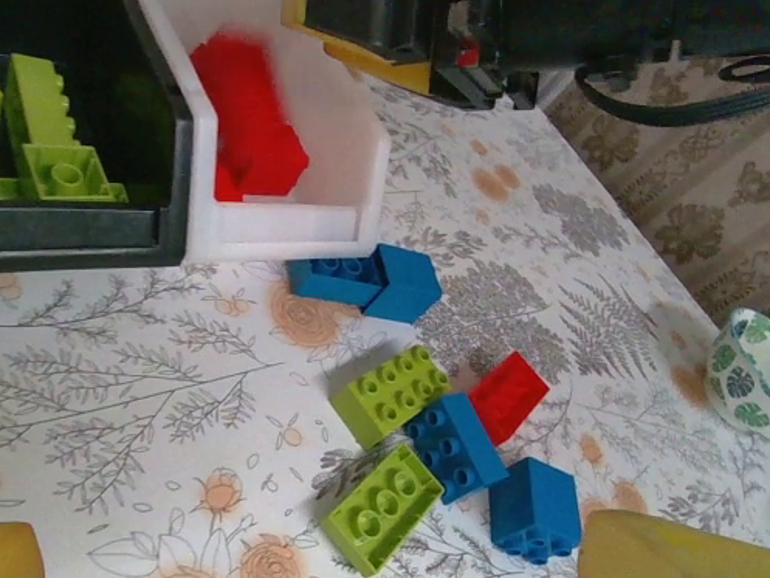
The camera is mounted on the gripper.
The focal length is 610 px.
Should I tell a person facing the camera to turn to their left from the blue lego seen at (535, 522) to find the blue brick seen at (411, 290)? -> No.
To shrink the gap between the green brick seen at (383, 510) and the blue lego seen at (535, 522), which way in the picture should the green brick seen at (383, 510) be slid, left or right? -> Right.
